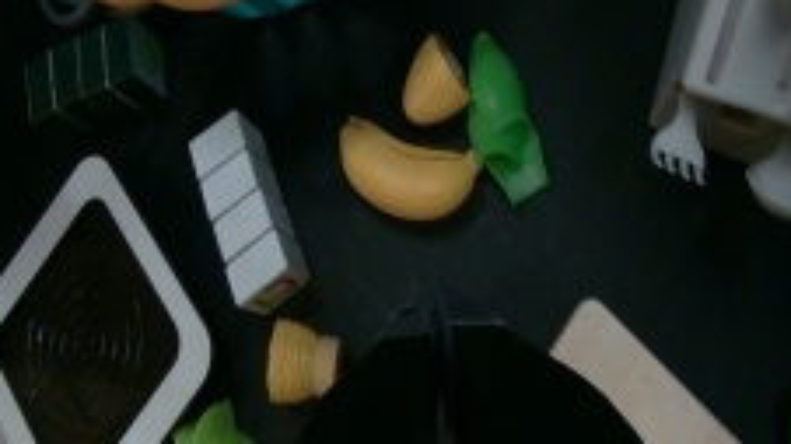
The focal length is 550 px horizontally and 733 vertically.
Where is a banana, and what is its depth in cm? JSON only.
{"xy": [404, 180], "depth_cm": 32.4}
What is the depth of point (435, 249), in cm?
33.9
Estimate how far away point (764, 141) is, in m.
0.260
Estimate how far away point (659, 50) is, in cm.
32.2
